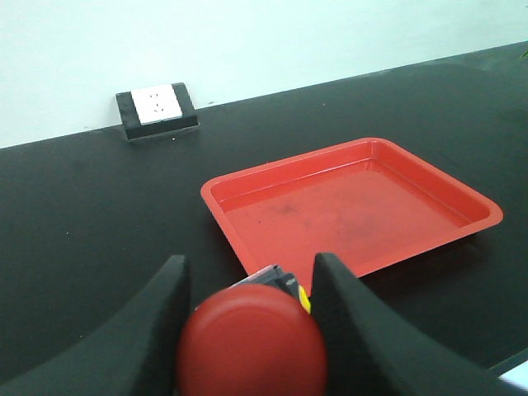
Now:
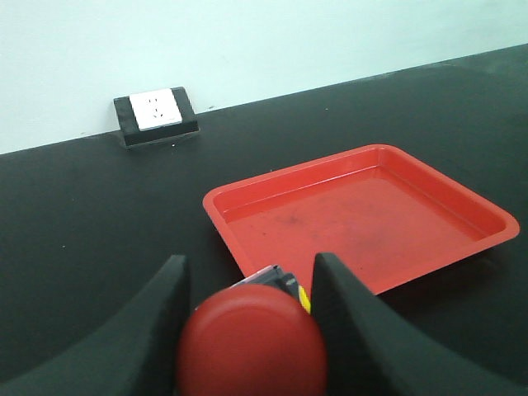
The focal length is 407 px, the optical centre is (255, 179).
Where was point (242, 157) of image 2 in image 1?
[239, 150]
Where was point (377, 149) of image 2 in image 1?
[370, 142]
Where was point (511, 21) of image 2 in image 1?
[507, 20]
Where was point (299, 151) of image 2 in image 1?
[295, 144]
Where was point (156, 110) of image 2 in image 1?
[157, 104]
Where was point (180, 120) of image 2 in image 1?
[180, 114]
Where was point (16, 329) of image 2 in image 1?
[23, 308]
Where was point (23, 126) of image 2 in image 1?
[28, 120]
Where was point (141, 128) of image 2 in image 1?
[142, 122]
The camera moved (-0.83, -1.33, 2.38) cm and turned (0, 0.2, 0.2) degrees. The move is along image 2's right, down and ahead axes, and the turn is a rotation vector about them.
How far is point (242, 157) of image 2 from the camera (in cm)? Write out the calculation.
Same point in image 1: (239, 150)
Lens distortion: small
Corrected for the turn = (239, 150) rotated by (0, -0.2, -0.2) degrees = (237, 150)
Shift in y = 150 - 157 = -7 px, too small to triangulate
Depth by eye ≈ 73.7 cm
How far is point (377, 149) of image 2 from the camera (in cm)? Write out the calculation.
Same point in image 1: (370, 142)
Lens distortion: small
Corrected for the turn = (370, 142) rotated by (0, -0.2, -0.2) degrees = (368, 142)
Shift in x = 368 - 377 = -9 px, too small to triangulate
Depth by eye ≈ 66.5 cm
